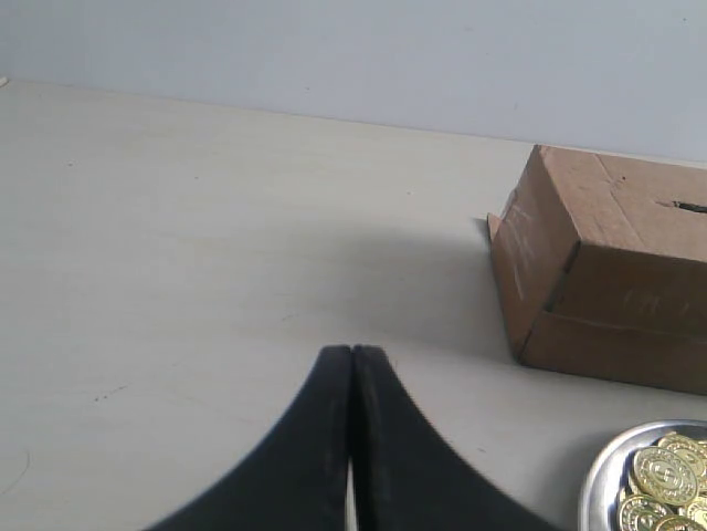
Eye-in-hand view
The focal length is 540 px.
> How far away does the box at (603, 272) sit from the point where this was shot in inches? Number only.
12.5
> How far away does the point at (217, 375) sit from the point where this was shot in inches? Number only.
13.1
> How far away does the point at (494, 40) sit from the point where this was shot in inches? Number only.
24.2
